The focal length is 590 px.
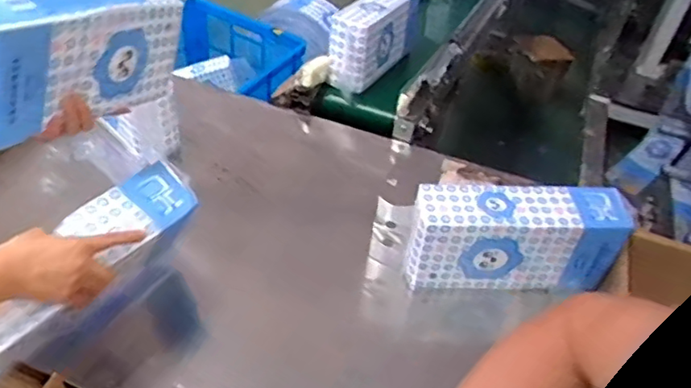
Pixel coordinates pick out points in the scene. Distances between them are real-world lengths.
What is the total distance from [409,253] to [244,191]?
39.0 centimetres

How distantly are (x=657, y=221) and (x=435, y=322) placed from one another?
163.8cm

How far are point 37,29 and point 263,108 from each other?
71.1 cm

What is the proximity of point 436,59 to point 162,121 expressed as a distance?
2.457 feet

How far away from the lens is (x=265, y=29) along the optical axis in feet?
8.531

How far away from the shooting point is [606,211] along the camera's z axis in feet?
3.203

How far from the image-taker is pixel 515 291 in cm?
105.7

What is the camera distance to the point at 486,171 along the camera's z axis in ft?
4.210

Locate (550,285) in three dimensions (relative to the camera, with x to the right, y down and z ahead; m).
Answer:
(0.365, 0.163, 1.045)

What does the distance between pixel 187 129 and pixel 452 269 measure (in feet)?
1.941

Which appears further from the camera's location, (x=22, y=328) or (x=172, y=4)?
(x=172, y=4)

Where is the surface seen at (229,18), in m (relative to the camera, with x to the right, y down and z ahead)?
(-0.522, -0.791, 2.649)

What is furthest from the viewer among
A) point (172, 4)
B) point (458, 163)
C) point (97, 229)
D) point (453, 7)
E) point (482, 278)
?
point (453, 7)

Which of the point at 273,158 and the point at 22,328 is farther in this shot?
the point at 273,158

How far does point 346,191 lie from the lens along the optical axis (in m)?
1.166

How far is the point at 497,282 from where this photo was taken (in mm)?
1037

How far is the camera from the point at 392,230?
3.301ft

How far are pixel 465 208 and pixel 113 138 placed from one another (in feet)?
2.564

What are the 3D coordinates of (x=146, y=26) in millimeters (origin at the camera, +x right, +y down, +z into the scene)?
(-283, -239, 836)

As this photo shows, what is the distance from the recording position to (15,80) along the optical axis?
672 millimetres

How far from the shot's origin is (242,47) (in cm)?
281.0

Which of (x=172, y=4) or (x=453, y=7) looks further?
(x=453, y=7)

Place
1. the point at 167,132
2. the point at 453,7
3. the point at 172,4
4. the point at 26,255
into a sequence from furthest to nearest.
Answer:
the point at 453,7 → the point at 167,132 → the point at 172,4 → the point at 26,255
